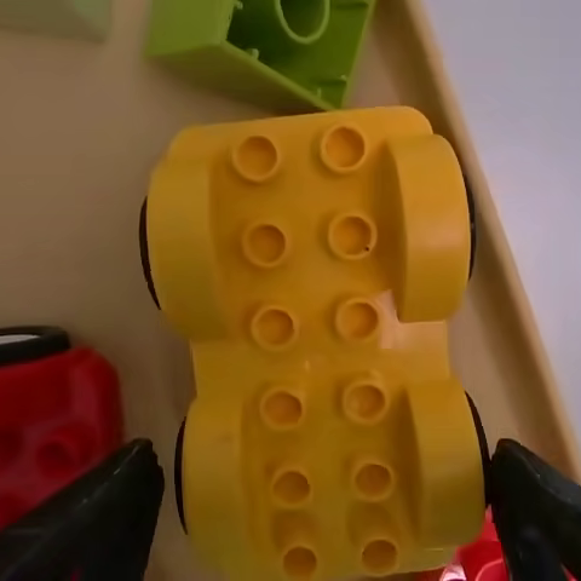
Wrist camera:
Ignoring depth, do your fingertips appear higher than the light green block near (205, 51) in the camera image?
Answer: No
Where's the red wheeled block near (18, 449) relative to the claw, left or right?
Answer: Left
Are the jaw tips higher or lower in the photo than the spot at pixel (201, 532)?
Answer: Higher
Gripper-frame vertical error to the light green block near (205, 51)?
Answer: 7.5 cm up
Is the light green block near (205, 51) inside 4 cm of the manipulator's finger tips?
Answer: No
